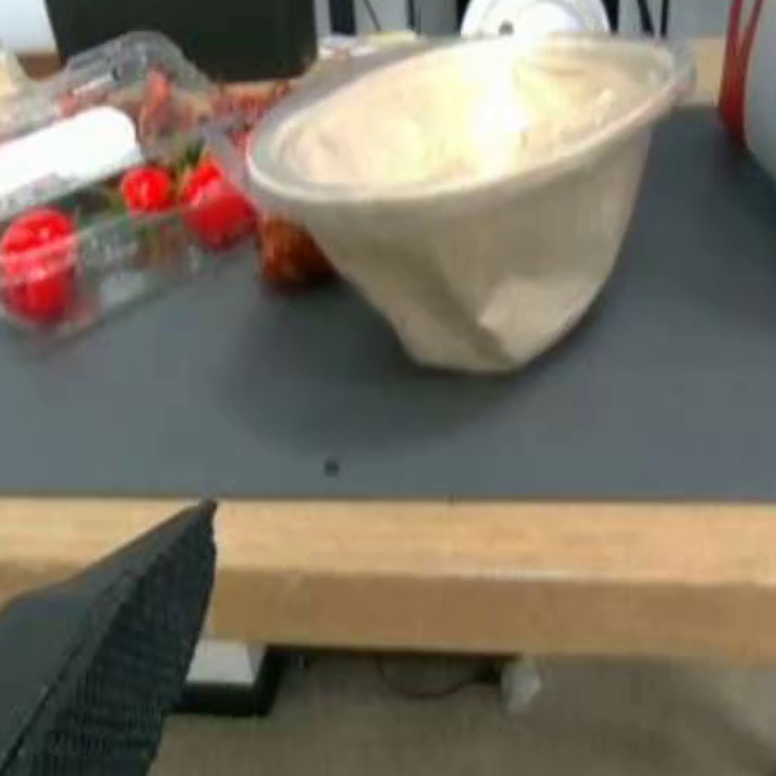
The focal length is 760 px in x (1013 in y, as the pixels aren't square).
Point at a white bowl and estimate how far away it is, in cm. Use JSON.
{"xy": [509, 206], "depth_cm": 22.7}
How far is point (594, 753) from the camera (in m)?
1.183
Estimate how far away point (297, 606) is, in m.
0.223
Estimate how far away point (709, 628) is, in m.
0.207
